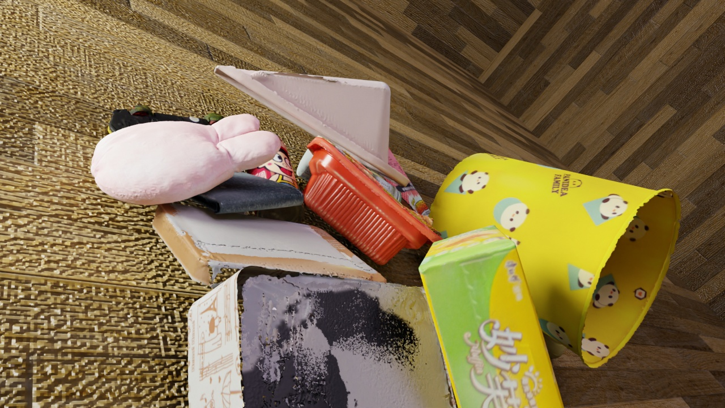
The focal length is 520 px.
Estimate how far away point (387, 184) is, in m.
0.705
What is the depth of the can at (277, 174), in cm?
60.9
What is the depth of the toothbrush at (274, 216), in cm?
49.2
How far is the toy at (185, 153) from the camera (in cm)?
46.7
